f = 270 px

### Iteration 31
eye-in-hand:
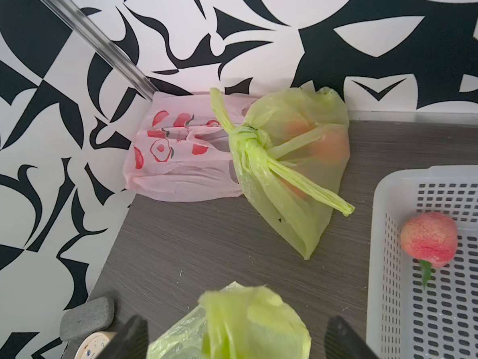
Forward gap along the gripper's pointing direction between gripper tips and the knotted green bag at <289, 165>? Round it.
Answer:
29 cm
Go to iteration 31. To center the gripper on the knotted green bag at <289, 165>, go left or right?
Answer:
right
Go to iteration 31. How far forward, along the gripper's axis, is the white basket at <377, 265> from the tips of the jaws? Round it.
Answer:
18 cm

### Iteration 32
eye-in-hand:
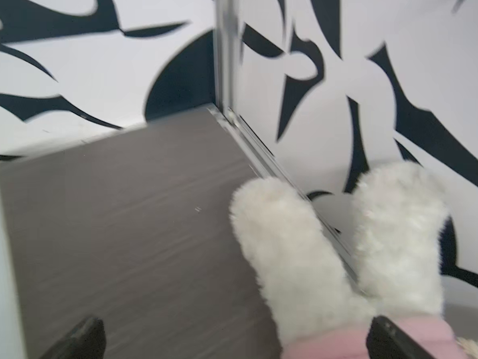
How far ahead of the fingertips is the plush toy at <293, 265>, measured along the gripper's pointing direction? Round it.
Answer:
9 cm
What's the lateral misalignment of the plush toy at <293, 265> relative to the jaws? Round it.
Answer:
4 cm right
